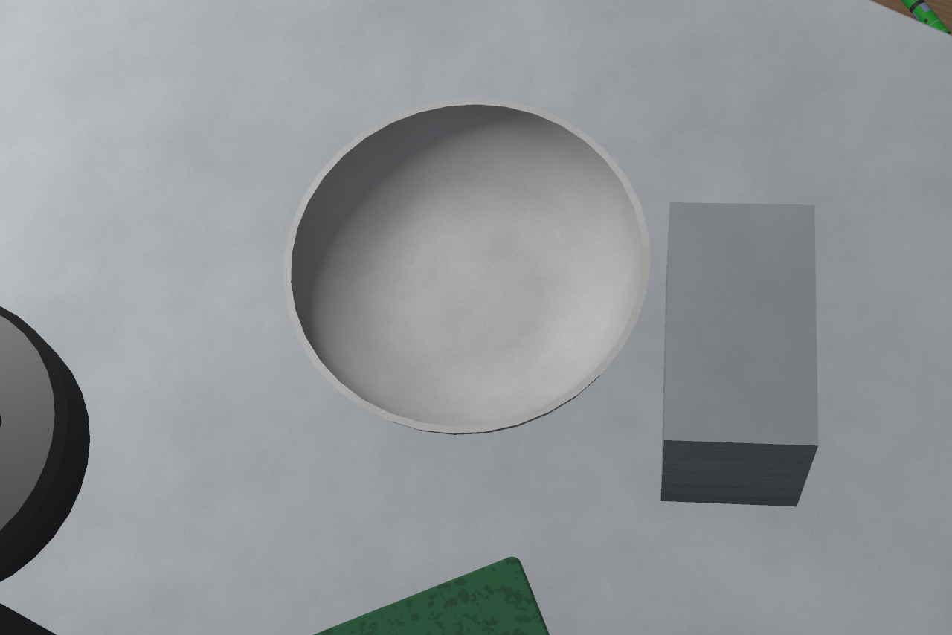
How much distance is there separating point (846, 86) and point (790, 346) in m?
0.175

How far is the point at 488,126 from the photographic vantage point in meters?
0.649

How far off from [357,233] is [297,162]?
0.054m

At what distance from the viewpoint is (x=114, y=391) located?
25.55 inches

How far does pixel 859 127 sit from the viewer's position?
0.663 metres

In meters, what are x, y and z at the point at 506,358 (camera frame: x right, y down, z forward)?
(0.012, 0.017, 0.633)

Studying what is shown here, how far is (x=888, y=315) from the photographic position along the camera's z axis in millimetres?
629

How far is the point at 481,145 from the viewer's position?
2.148ft

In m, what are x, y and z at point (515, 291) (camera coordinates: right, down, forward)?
(0.017, -0.011, 0.645)

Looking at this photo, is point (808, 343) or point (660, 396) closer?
point (808, 343)

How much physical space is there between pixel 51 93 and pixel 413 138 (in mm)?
182

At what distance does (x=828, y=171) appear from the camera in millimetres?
656

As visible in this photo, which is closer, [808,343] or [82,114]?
[808,343]

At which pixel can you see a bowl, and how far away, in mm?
(466, 266), 651 mm

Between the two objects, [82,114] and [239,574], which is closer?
[239,574]

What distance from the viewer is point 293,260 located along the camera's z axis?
623 mm

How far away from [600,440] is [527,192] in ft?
0.370

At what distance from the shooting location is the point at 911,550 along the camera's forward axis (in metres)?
0.591
